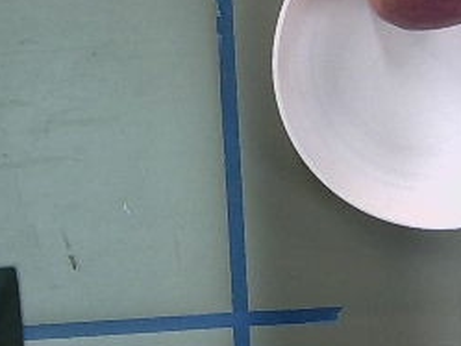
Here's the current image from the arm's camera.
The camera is 0.511m above the tabletop.
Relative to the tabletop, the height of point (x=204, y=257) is 0.000m.
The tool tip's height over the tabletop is 0.361m.
